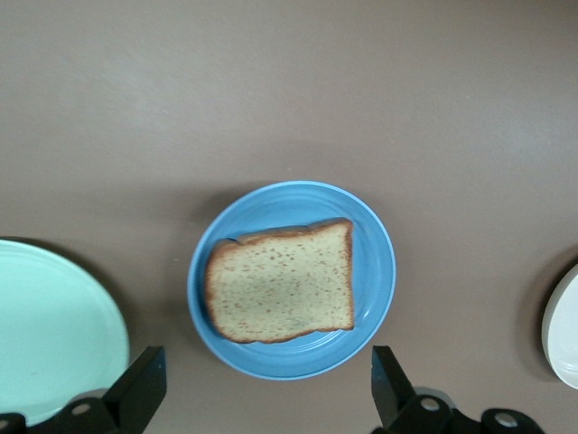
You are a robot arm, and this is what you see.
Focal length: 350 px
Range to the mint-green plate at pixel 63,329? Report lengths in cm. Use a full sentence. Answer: The mint-green plate at pixel 63,329 appears at a camera distance of 30.5 cm.
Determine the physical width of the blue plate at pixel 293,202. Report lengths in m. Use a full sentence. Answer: The blue plate at pixel 293,202 is roughly 0.200 m across.
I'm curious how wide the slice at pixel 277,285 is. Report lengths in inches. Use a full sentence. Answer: The width across the slice at pixel 277,285 works out to 5.5 in.
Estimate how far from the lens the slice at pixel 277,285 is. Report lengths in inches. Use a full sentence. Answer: The range from the camera to the slice at pixel 277,285 is 13.0 in.
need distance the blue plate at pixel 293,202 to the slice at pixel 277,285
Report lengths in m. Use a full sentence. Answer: The blue plate at pixel 293,202 and the slice at pixel 277,285 sit about 0.079 m from each other.
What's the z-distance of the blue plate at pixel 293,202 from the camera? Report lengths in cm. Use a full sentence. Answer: The blue plate at pixel 293,202 appears at a camera distance of 33.0 cm.
